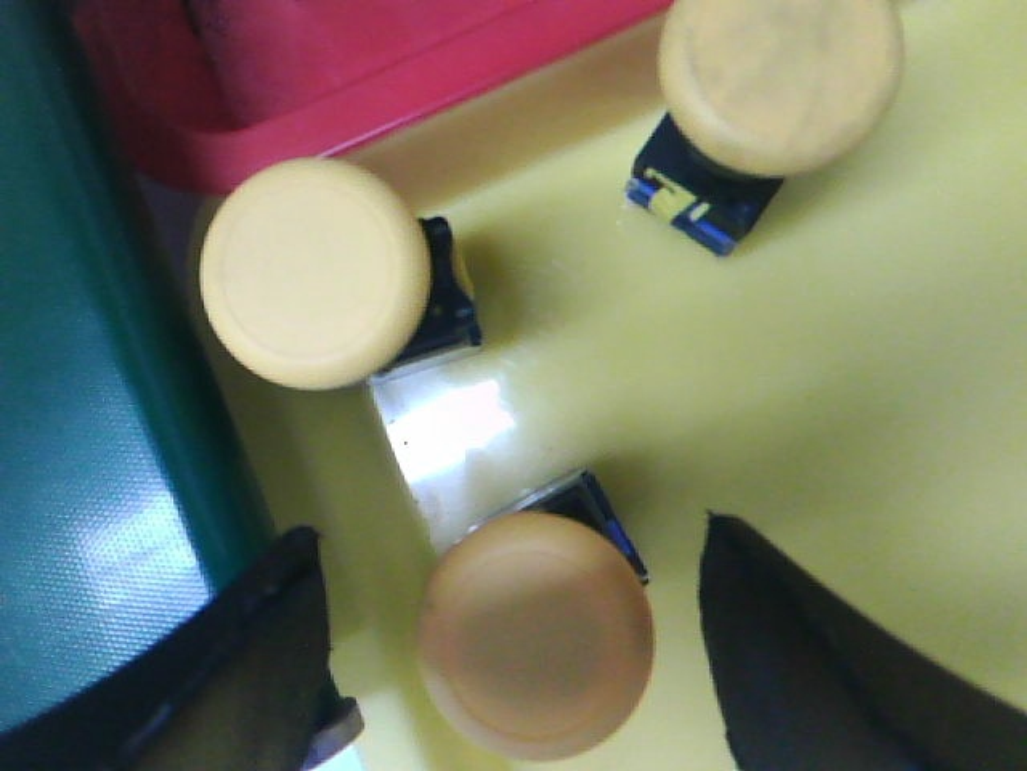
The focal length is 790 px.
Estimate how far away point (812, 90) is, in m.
0.127
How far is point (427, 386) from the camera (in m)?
0.206
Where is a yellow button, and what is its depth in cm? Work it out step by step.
Location: (315, 265)
Edges: (232, 192), (396, 356)
Span in pixels = sqrt((396 - 232)^2 + (356 - 192)^2) = 232 px
Physical span: about 3.8 cm
Depth = focal length * physical span / span in pixels = 790 * 3.8 / 232 = 12.9 cm
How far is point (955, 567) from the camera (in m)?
0.193
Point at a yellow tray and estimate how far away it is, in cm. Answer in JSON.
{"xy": [819, 384], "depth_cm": 19.8}
